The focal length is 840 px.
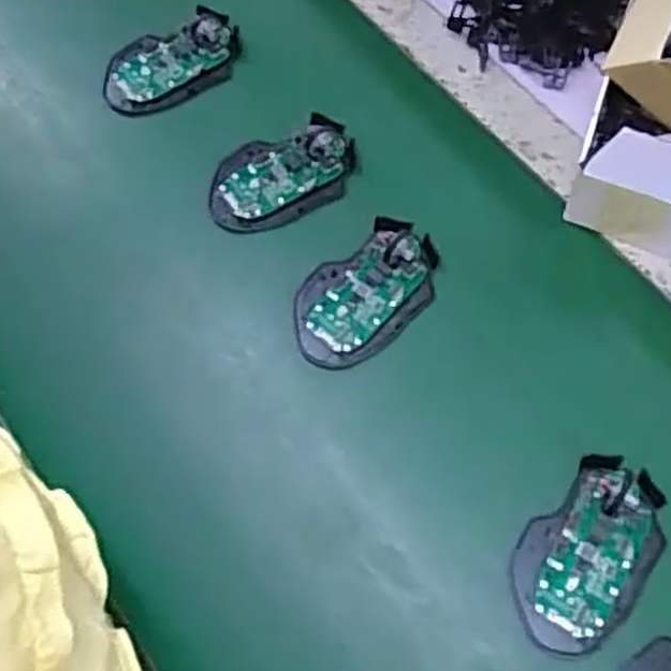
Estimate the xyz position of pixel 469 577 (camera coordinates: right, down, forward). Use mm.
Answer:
(84, 141, 537)

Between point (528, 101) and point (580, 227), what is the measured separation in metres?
0.12

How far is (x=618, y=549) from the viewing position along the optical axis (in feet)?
1.73

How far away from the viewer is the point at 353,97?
658 millimetres

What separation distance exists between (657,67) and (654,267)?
150 mm

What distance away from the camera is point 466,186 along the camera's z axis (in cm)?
62.7

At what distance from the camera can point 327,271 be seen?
1.995 ft

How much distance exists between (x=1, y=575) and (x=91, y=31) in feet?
1.58

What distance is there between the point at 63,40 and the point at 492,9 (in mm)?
366

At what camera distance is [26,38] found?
2.431 ft

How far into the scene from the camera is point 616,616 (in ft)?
1.70

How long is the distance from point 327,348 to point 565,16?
33.0 centimetres

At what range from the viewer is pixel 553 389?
0.57 m

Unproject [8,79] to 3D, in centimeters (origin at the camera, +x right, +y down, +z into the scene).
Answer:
(-27.3, -21.9, 72.6)

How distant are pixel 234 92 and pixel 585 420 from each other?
1.218 ft

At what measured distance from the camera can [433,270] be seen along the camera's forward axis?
60.2cm

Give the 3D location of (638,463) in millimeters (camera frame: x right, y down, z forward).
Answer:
(197, 80, 548)

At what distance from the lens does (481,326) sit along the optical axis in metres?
0.59
